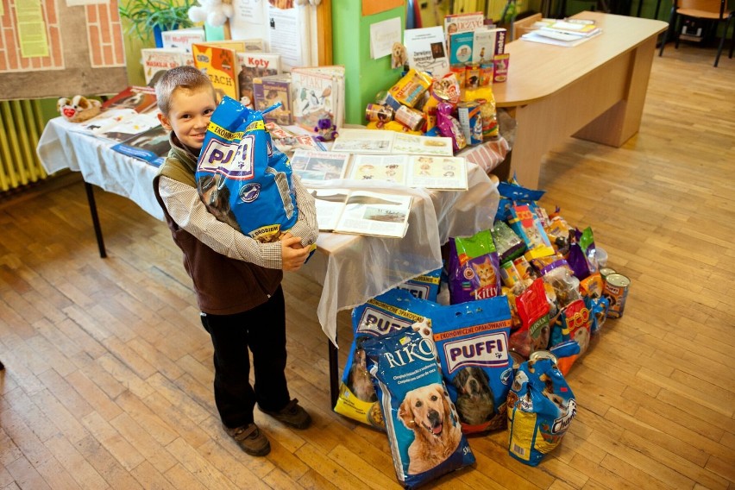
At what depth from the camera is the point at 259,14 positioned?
104 inches

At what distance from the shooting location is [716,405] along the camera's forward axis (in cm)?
224

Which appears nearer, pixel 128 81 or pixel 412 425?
pixel 412 425

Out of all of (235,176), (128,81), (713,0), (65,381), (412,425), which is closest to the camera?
(235,176)

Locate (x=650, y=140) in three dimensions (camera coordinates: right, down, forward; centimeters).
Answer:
(188, -70, 433)

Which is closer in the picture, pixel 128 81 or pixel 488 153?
pixel 488 153

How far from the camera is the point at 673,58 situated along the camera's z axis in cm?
598

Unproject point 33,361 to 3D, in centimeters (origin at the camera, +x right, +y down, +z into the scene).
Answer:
(-126, 44, 244)

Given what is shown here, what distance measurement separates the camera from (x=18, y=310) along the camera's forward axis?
2713 millimetres

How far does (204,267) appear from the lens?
167 centimetres

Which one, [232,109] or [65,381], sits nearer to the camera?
[232,109]

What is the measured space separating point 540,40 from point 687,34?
3425 mm

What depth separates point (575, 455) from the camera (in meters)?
2.04

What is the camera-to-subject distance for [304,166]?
2.24 m

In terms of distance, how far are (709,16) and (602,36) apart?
263 cm

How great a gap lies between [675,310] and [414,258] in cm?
129

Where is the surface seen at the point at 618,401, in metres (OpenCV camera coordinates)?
(0.87, 0.54, 2.24)

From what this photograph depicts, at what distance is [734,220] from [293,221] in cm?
272

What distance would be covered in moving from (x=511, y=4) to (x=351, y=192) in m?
4.38

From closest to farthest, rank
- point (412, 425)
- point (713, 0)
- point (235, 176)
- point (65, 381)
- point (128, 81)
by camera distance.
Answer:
point (235, 176) < point (412, 425) < point (65, 381) < point (128, 81) < point (713, 0)

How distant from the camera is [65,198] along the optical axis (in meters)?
3.57

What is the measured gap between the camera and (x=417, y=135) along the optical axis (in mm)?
2504

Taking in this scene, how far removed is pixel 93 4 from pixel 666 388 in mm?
2898
